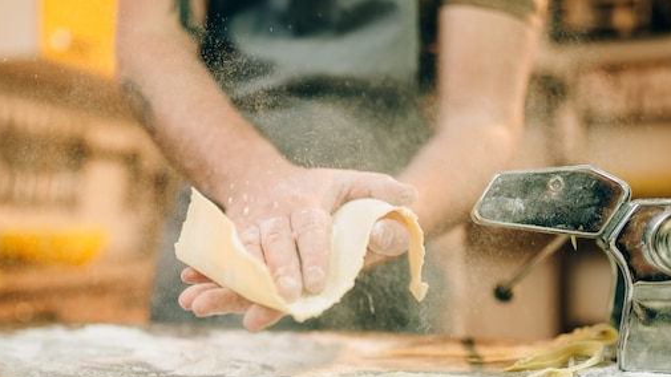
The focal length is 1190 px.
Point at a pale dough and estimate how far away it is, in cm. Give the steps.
Position in the image: (255, 276)
Opposite edges: (176, 255), (423, 255)
Span in pixels = 423 - 176 = 247 px
True span ≈ 20.0 cm
Depth = focal length · true span / span in pixels = 1190 · 20.0 / 247 = 96.4 cm
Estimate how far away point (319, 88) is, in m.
1.173
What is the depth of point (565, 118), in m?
1.219
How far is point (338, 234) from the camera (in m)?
0.987
